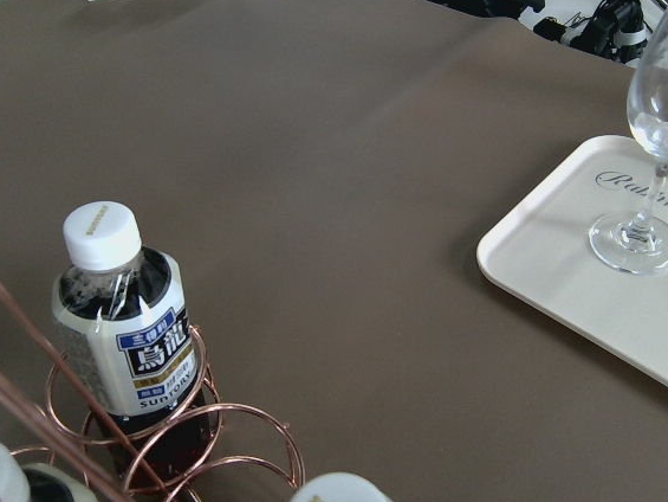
How far back from the lens is the surface at x=174, y=377? Tell me briefly. Answer: Depth: 27.6 centimeters.
How far from the camera would you say the surface at x=4, y=223 is? Tell me briefly. Answer: Around 58.5 centimeters.
Let me check the distance from the surface at x=510, y=31 to the surface at x=364, y=82. Tell me briefly. Answer: roughly 20.5 centimeters
